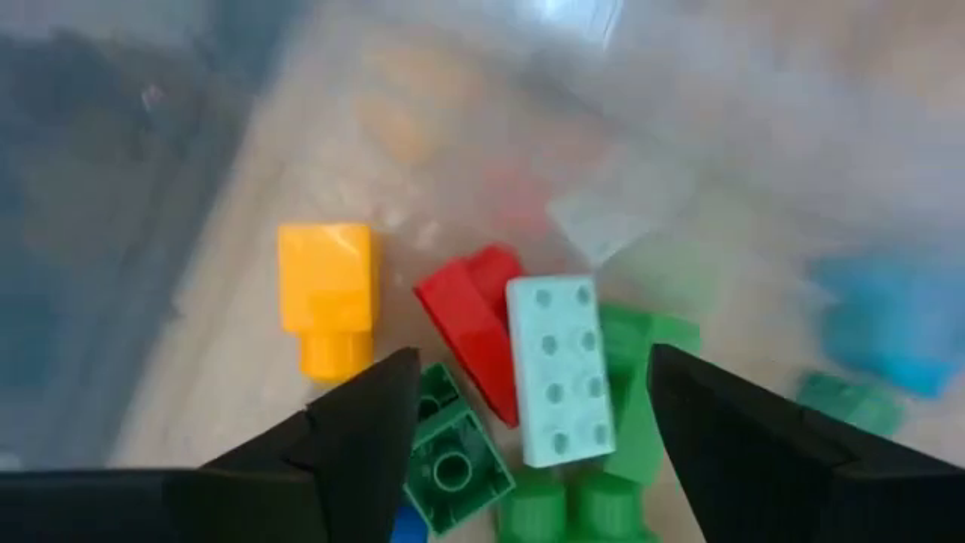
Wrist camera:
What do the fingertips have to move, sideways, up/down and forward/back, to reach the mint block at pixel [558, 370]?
1.5 centimeters to the right, 3.3 centimeters down and 5.1 centimeters forward to get there.
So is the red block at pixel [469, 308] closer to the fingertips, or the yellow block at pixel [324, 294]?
The answer is the red block.
